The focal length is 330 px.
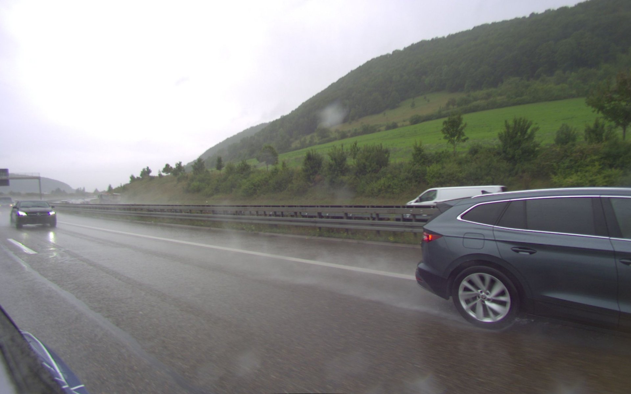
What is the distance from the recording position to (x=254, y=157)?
6524 cm

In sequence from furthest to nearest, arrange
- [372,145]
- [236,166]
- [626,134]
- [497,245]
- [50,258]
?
[236,166]
[372,145]
[626,134]
[50,258]
[497,245]

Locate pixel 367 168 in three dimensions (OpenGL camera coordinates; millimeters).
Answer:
(7166, 3256, -40895)

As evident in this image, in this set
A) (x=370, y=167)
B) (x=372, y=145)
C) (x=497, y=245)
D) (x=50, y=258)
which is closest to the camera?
(x=497, y=245)

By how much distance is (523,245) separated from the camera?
351cm

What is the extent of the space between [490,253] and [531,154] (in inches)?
1317

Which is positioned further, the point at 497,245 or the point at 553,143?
the point at 553,143

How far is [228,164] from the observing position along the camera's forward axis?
2569 inches

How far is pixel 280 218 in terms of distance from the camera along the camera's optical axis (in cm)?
1506

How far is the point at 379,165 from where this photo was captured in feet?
138

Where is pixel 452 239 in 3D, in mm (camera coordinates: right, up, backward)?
(1720, -518, -3977)

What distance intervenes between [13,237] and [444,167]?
33.3 m

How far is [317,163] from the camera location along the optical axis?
4839 cm

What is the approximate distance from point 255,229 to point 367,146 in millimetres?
33101

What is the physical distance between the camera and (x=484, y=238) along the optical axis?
12.1ft

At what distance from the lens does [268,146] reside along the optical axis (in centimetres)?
6494

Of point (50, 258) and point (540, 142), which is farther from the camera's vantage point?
point (540, 142)

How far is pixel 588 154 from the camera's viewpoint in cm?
2693

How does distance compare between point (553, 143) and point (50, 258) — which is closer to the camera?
point (50, 258)

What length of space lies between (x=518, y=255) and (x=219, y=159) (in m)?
80.5

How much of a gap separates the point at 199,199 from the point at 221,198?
9.47 meters

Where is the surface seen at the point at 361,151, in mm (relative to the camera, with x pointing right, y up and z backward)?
(7019, 6000, -45222)

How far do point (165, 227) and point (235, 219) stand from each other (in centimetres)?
793
